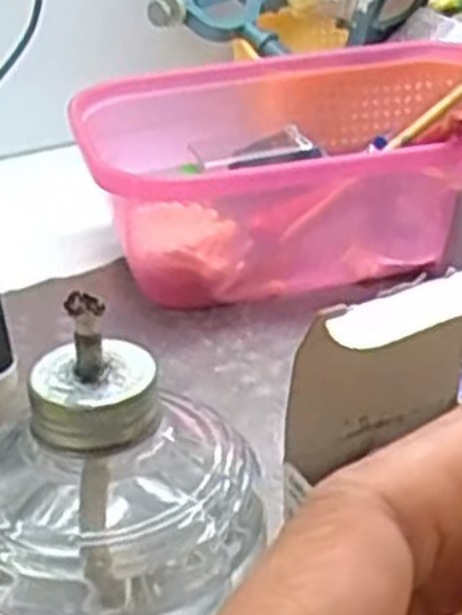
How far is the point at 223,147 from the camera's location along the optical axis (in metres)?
0.458

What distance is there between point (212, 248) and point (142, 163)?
76 millimetres

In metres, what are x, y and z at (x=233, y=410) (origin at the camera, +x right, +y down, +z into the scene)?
(0.001, 0.034, 0.340)

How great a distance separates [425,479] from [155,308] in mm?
281

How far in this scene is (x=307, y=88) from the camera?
470 millimetres

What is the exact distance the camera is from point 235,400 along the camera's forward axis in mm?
344

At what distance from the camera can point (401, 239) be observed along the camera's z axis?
1.389 ft

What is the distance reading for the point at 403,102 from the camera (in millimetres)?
482

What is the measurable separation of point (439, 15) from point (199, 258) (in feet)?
0.686

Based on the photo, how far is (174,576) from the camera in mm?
252

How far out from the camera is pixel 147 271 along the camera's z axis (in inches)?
15.42

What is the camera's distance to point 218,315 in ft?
1.292

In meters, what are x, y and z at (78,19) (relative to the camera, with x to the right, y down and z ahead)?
(-0.089, -0.169, 0.595)

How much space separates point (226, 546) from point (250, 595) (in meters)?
0.141

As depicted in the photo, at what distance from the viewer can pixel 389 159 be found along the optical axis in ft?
1.201

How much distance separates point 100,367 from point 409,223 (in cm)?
23.1

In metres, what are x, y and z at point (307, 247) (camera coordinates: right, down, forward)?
(0.032, -0.025, 0.420)

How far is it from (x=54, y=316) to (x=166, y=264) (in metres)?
0.050
